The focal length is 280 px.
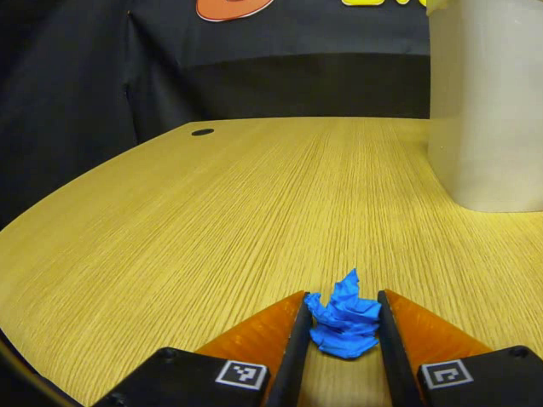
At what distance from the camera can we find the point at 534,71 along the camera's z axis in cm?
11.4

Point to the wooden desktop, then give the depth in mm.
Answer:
(215, 214), 262 mm

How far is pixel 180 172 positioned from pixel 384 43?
531 millimetres

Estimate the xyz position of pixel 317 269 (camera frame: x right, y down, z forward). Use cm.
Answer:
(3.0, 5.2, 18.1)

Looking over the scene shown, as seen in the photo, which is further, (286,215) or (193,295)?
(286,215)

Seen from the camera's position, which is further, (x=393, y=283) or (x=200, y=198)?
(x=200, y=198)

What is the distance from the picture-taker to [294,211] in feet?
0.821

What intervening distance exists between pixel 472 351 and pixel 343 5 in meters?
0.730

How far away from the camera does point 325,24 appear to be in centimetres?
51.0

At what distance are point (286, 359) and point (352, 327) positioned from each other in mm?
47

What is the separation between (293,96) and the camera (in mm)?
621

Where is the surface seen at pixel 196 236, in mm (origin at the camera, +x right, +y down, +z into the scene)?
(-67, 33, 234)

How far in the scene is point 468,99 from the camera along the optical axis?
0.544 ft

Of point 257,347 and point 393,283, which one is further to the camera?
point 393,283

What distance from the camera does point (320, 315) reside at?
0.422ft

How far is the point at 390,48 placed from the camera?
0.483 metres

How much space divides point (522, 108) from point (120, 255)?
1.233ft

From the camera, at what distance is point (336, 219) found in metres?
0.231
